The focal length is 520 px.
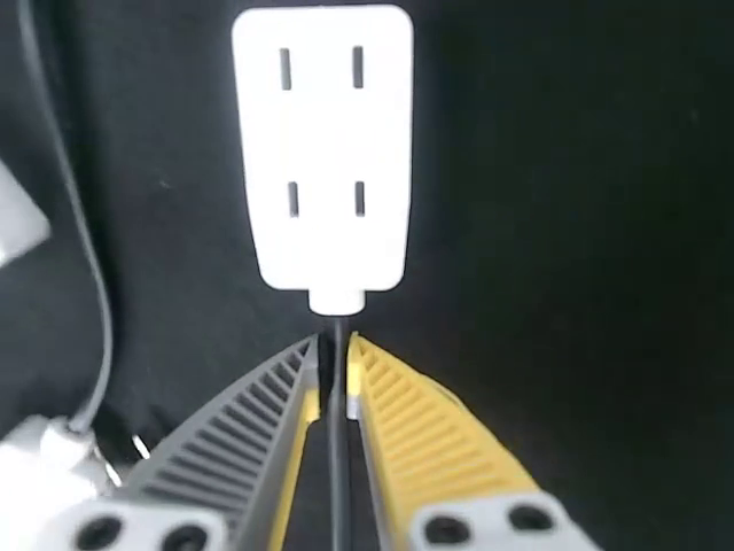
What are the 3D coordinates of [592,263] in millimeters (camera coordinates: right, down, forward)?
(54, -2, 119)

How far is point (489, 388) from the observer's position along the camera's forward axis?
135 millimetres

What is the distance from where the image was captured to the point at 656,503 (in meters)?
0.155

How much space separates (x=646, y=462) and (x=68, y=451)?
154 millimetres

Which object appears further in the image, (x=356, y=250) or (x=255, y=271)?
(x=255, y=271)

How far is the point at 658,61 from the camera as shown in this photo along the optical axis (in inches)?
3.91

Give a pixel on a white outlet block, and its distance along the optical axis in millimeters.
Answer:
[322, 150], 91 millimeters

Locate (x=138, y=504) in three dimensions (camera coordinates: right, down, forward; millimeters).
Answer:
(-31, 33, 75)

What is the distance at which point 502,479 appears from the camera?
8.2 cm

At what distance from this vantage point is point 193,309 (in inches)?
4.88

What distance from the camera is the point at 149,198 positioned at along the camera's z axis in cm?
11.1

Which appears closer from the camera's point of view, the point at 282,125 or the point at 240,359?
the point at 282,125

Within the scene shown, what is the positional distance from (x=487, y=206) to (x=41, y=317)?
10.7 cm

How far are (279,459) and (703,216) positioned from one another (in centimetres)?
10.2

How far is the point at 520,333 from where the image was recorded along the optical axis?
12.7cm

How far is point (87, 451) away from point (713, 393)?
16.2 centimetres

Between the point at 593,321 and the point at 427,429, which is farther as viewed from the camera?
the point at 593,321

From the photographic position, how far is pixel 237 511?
3.08 inches
